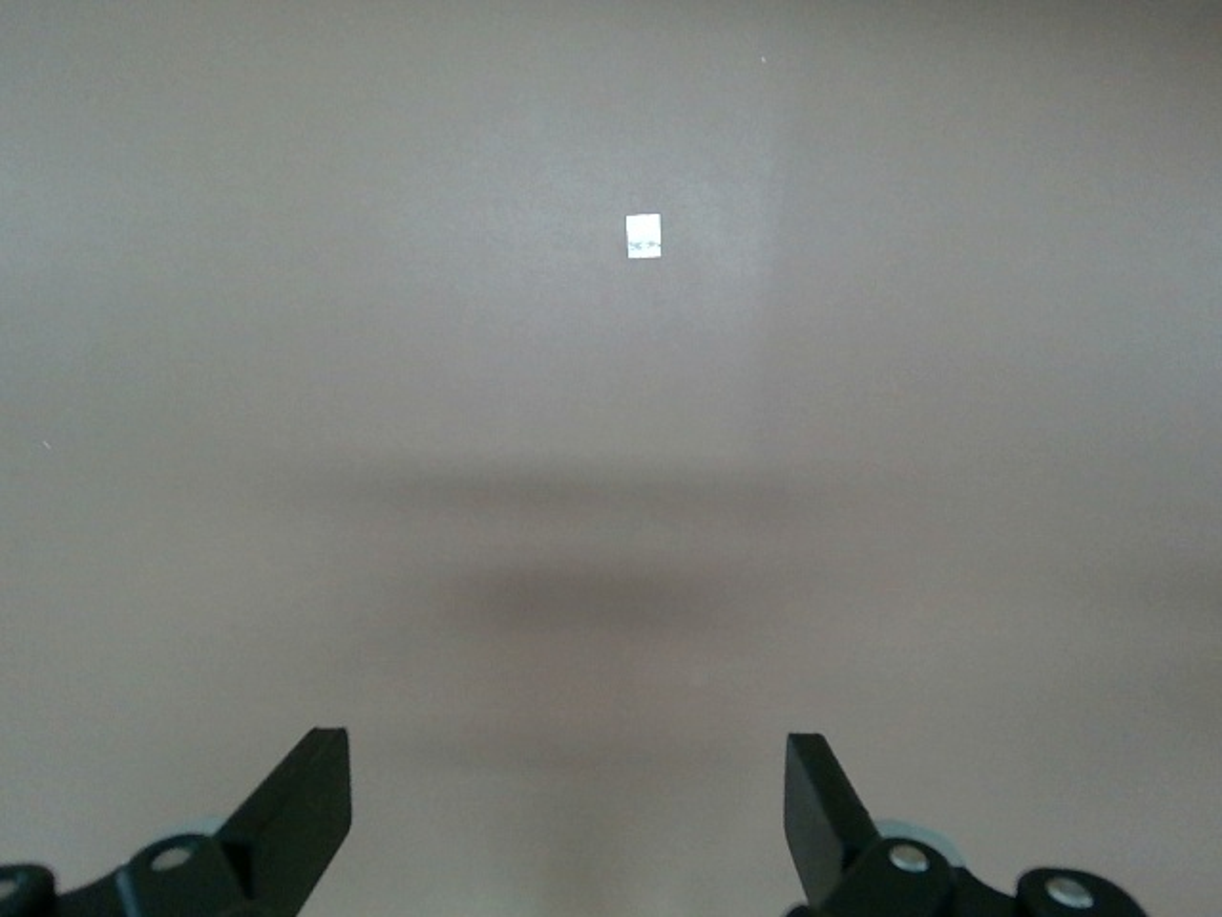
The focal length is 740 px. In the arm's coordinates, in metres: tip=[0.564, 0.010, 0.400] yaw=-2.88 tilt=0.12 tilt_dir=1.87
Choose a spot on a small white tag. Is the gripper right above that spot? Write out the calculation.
Small white tag: at (642, 224)
Where the gripper would land: (600, 439)
Error right in the picture ≈ 0.034 m
Error up in the picture ≈ 0.153 m
Picture right, in the arm's axes = (cos(yaw), sin(yaw)) = (cos(-2.88), sin(-2.88)) = (-0.966, -0.259)
Picture up, in the arm's axes = (-sin(yaw), cos(yaw)) = (0.259, -0.966)
Move = error right * picture right + error up * picture up = 0.034 * (-0.966, -0.259) + 0.153 * (0.259, -0.966) = (0.007, -0.157) m
Target = tip + move = (0.564, 0.010) + (0.007, -0.157) = (0.571, -0.147) m
Distance to move = sqrt(0.007^2 + (-0.157)^2) = 0.157 m
Lined up (within 0.02 m)? 0.157 >= 0.02, so no
